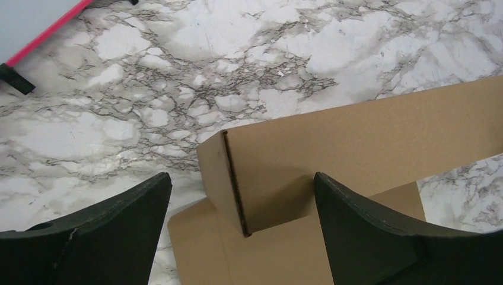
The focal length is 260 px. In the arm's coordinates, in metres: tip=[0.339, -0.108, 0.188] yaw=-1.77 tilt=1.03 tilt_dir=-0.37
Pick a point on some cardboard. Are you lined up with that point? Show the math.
Cardboard: at (383, 142)
Where the gripper would land, going straight down: (241, 177)
Gap right in the picture: about 0.091 m
Gap up in the picture: about 0.023 m
Picture right, in the arm's axes = (cos(yaw), sin(yaw)) = (cos(-1.77), sin(-1.77)) = (-0.198, -0.980)
Picture up, in the arm's axes = (-sin(yaw), cos(yaw)) = (0.980, -0.198)
Move = gap right * picture right + gap up * picture up = 0.091 * (-0.198, -0.980) + 0.023 * (0.980, -0.198) = (0.005, -0.094) m
New position = tip + move = (0.339, -0.108) + (0.005, -0.094) = (0.344, -0.202) m
Length of the move = sqrt(0.005^2 + (-0.094)^2) = 0.094 m
Lined up (within 0.02 m)? 0.094 >= 0.02, so no
